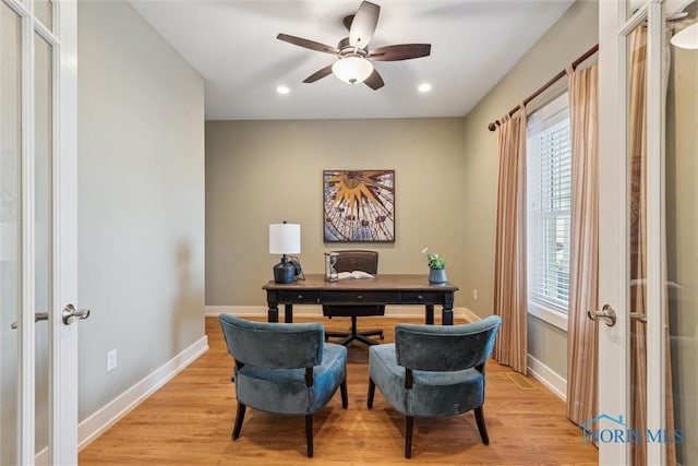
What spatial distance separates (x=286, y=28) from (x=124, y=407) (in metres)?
2.88

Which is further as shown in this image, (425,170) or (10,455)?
(425,170)

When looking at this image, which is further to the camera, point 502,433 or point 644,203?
point 502,433

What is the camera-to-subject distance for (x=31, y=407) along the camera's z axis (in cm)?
102

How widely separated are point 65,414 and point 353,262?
2652 millimetres

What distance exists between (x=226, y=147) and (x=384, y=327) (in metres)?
3.21

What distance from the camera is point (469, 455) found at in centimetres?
175

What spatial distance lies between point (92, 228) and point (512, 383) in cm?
309

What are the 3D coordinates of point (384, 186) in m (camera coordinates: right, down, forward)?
(0.48, -0.64, 4.43)

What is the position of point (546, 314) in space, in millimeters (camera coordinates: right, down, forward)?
(1510, 624, 2482)

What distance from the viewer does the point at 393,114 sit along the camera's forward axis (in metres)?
4.27

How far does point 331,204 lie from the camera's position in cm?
445

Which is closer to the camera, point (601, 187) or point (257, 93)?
point (601, 187)

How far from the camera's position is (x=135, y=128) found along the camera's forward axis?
2.25m

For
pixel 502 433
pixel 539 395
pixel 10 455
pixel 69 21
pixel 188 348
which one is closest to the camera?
pixel 10 455

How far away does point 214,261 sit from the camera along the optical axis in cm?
451

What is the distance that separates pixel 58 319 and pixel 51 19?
40.8 inches

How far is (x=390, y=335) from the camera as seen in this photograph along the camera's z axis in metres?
3.63

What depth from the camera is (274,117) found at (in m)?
4.37

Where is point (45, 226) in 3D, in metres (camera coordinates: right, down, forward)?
(-1.03, -0.02, 1.10)

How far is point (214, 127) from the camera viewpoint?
4.51 meters

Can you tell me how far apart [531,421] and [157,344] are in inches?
106

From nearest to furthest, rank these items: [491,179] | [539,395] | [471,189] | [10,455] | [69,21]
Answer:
[10,455] → [69,21] → [539,395] → [491,179] → [471,189]
